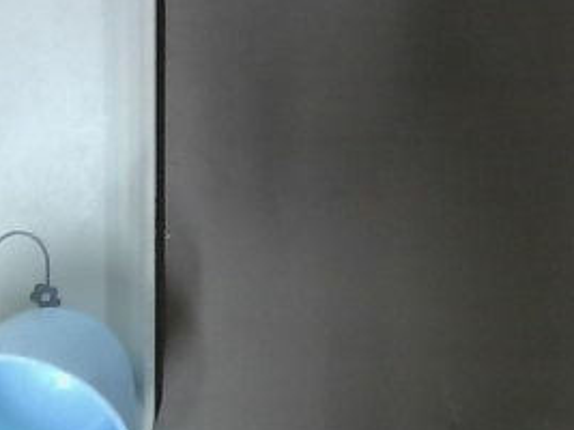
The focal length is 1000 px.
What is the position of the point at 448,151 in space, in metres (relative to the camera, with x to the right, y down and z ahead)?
(0.057, -0.022, 0.354)

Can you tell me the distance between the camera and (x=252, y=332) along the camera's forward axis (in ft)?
1.197

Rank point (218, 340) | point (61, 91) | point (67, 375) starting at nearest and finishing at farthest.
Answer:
point (67, 375) < point (61, 91) < point (218, 340)

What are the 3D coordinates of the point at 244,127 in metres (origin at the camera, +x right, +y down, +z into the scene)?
(-0.015, -0.031, 0.350)

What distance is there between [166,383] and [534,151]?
0.157 m

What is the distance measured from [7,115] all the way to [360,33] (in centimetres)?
12.5

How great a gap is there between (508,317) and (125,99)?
15.9 centimetres

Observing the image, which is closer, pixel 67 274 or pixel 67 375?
pixel 67 375

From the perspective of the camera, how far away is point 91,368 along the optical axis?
0.295m

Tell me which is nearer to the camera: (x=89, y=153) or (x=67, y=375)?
(x=67, y=375)

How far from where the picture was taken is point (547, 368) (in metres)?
0.372

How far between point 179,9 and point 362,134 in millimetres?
77

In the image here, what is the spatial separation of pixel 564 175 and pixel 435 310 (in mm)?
66

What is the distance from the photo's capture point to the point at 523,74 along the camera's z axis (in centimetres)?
35.0

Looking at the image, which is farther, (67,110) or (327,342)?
(327,342)

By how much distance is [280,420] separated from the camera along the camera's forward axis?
0.372 m

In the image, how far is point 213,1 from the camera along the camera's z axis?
34.0cm

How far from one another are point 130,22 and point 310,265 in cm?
10.7

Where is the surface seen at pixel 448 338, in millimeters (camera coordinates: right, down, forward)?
(59, 45, 368)

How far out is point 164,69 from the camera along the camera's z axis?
0.344 m

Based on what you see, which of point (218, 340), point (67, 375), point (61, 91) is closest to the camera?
point (67, 375)

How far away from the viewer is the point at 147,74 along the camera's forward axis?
34.0 cm

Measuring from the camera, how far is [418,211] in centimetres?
35.8
